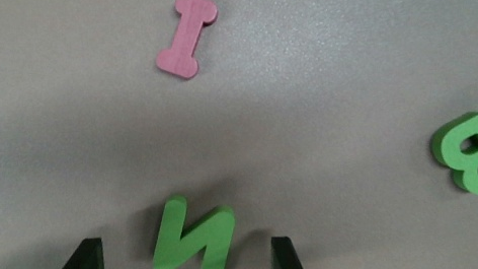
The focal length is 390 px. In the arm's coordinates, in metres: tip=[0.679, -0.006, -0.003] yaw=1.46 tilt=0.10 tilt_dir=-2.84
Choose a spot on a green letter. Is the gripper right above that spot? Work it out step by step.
Green letter: at (470, 144)
Where the gripper would land: (187, 251)
Error right in the picture: about 0.119 m
Error up in the picture: about 0.043 m
Picture right, in the arm's axes = (cos(yaw), sin(yaw)) = (cos(1.46), sin(1.46)) = (0.111, 0.994)
Picture up, in the arm's axes = (-sin(yaw), cos(yaw)) = (-0.994, 0.111)
Move = error right * picture right + error up * picture up = 0.119 * (0.111, 0.994) + 0.043 * (-0.994, 0.111) = (-0.030, 0.123) m
New position = tip + move = (0.679, -0.006) + (-0.030, 0.123) = (0.649, 0.117) m
Length of the move = sqrt((-0.030)^2 + 0.123^2) = 0.127 m
Lined up (within 0.02 m)? 0.127 >= 0.02, so no
